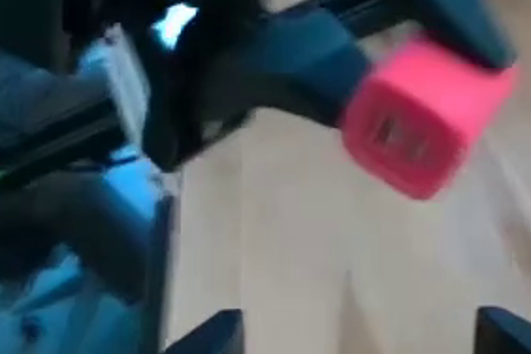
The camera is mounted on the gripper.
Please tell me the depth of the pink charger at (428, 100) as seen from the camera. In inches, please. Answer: 6.0
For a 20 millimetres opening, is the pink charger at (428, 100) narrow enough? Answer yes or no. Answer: No.
